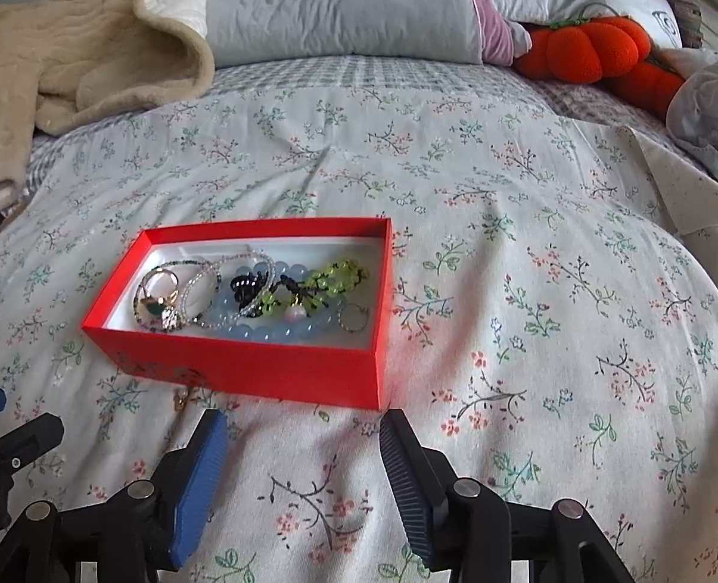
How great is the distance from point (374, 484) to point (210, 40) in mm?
857

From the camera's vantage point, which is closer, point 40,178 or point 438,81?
point 438,81

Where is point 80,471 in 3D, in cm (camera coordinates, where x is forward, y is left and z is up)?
(16.0, 17.3, -11.2)

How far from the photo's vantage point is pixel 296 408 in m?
0.192

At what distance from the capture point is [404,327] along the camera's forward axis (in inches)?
9.07

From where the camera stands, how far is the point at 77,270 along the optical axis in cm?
29.0

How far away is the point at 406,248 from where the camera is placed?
0.277 m

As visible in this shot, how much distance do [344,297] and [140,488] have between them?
5.43 inches

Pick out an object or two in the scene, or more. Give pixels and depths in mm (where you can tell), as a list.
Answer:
- small ring (354, 318)
- beige garment (79, 55): 615 mm

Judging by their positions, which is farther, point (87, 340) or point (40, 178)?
point (40, 178)

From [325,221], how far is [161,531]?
0.185 m

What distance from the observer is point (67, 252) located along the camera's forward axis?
0.997ft

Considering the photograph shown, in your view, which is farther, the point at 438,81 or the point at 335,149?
the point at 438,81

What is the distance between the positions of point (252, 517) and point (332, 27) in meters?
0.781

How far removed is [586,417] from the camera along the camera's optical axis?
17.7 cm

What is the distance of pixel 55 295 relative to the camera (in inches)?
10.56

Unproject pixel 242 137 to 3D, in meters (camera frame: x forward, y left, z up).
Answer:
(0.449, 0.150, 0.213)

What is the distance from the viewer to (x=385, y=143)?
0.426m
